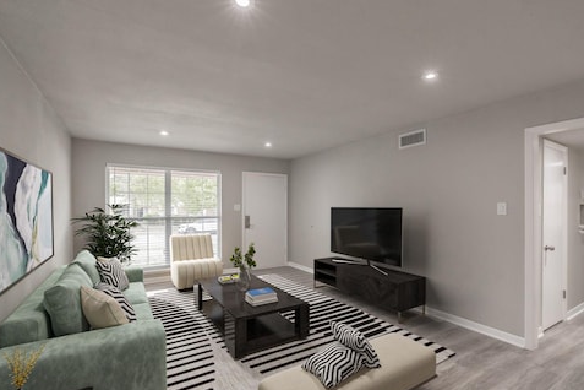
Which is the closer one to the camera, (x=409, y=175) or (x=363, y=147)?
(x=409, y=175)

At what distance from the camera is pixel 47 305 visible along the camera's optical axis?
1882 millimetres

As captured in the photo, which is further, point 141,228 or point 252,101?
point 141,228

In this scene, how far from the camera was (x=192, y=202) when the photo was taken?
5.88 meters

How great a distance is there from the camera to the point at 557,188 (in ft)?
10.8

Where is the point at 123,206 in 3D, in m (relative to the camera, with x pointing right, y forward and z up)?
(-2.85, 5.11, -0.22)

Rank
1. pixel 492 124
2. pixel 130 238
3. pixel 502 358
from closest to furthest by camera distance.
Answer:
pixel 502 358, pixel 492 124, pixel 130 238

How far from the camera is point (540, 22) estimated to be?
1760 millimetres

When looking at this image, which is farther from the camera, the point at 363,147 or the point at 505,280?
the point at 363,147

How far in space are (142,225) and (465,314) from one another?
523 centimetres

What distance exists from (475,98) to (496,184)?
0.90 meters

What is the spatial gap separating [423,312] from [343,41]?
325 centimetres

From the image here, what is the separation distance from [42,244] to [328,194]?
4138 mm

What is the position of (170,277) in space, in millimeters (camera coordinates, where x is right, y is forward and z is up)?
(-2201, 5393, -1528)

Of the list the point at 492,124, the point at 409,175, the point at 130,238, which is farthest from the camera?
the point at 130,238

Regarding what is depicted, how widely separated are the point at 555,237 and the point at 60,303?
4698mm

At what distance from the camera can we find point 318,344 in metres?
2.82

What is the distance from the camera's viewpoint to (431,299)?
3596 mm

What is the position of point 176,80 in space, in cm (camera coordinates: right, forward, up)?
(-98, 265, 97)

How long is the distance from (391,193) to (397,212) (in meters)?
0.57

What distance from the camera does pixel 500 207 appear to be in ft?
9.78

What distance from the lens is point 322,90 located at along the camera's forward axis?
112 inches

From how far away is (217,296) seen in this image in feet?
10.5
